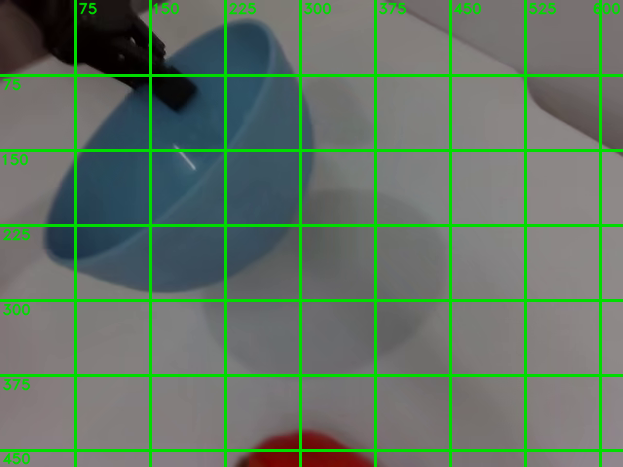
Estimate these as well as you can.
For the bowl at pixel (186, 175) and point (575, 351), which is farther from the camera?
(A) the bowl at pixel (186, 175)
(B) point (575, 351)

A

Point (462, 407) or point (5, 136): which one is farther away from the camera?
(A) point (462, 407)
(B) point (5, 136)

B

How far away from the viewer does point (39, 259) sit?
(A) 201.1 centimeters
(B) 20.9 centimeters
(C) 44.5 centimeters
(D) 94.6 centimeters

C

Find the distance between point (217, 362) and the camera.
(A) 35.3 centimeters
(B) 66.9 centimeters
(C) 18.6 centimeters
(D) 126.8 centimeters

A

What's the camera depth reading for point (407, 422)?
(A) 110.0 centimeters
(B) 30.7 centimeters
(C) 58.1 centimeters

B

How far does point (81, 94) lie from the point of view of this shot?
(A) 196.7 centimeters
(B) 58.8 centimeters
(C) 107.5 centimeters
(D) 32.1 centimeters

B

